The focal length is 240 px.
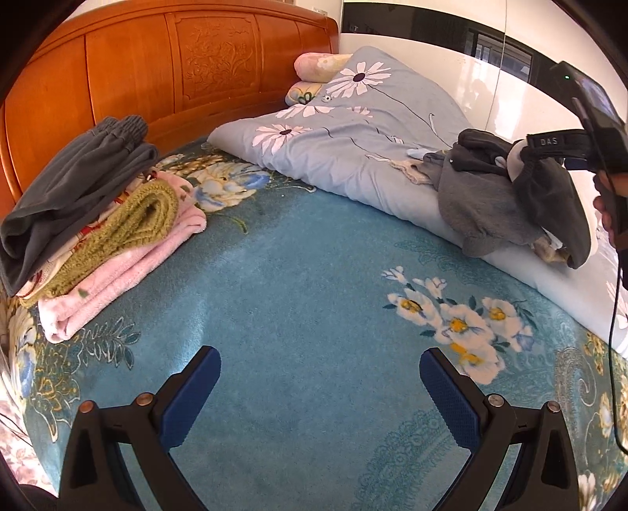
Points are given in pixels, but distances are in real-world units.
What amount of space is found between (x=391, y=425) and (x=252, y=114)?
105.8 centimetres

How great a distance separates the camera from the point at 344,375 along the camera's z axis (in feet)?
0.69

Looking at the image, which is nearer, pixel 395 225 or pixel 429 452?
pixel 429 452

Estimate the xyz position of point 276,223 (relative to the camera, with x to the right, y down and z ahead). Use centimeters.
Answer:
(-6.2, -7.8, 35.5)

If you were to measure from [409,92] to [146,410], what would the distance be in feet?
3.17

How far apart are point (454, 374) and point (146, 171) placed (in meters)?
0.37

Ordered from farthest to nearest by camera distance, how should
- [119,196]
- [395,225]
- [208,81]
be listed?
1. [208,81]
2. [395,225]
3. [119,196]

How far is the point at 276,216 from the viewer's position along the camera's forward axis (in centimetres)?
36.9

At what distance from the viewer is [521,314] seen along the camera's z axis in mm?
258

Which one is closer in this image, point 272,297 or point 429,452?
point 429,452

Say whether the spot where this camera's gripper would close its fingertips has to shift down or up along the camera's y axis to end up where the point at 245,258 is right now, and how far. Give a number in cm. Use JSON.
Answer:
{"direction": "up", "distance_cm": 5.7}

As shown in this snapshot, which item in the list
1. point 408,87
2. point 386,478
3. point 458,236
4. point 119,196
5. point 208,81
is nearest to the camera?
point 386,478

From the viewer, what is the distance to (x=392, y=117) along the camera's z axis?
604 mm

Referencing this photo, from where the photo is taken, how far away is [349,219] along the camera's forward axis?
0.37 m

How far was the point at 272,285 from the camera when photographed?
0.28m

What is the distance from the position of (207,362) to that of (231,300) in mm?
174

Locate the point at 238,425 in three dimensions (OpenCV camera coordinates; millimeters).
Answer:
(-68, 128, 170)

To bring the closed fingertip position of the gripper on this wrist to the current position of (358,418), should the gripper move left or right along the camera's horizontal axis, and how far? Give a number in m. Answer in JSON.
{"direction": "right", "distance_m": 0.036}

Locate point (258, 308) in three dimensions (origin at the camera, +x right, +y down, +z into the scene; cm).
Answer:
(-6.4, 3.6, 25.5)

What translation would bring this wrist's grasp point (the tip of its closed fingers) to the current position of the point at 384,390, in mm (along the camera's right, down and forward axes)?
(62, 73, 70)

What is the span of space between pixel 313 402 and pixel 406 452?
0.317 feet

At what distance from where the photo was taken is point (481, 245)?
28.4cm

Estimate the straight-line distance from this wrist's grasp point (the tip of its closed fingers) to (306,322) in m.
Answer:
0.12

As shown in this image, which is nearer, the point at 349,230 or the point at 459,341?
the point at 459,341

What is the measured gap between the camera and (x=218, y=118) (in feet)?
2.23

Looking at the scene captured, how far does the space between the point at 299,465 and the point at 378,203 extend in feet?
1.21

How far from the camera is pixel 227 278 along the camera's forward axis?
0.28m
